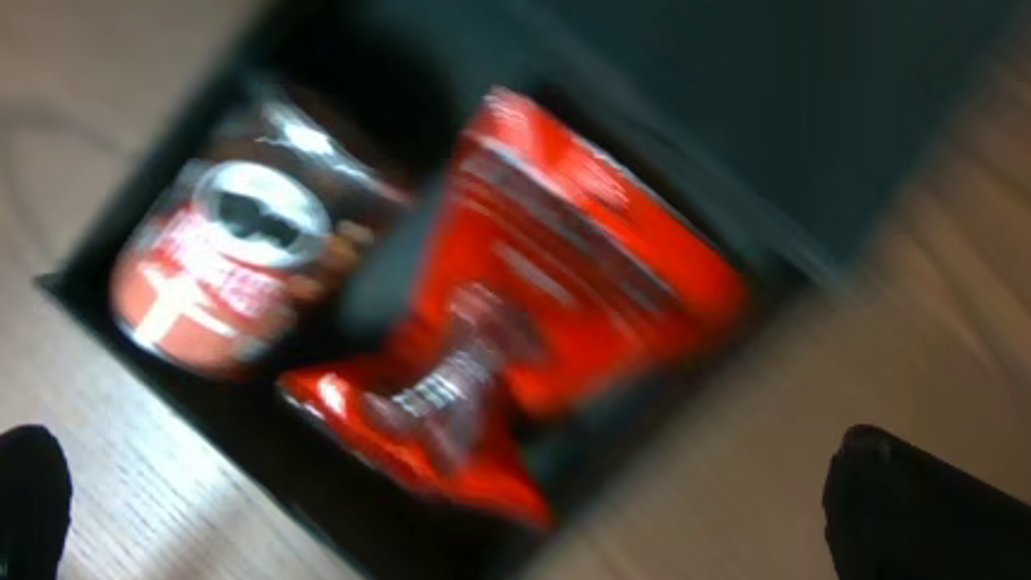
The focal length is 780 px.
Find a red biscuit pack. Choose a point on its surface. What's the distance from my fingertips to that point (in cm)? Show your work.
Where the fingertips would meet: pixel (441, 487), depth ≈ 9.5 cm
Red biscuit pack: pixel (576, 288), depth ≈ 28.4 cm
Forward = object depth − fingertip depth = 28.4 − 9.5 = 18.9 cm
Right of the fingertips ≈ 4.9 cm
Down from the fingertips ≈ -0.3 cm
Straight-line distance = √(forward² + right² + down²) = √(18.9² + 4.9² + (-0.3)²) = 19.5 cm
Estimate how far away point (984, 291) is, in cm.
29.9
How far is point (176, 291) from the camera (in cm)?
27.6
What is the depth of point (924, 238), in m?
0.300
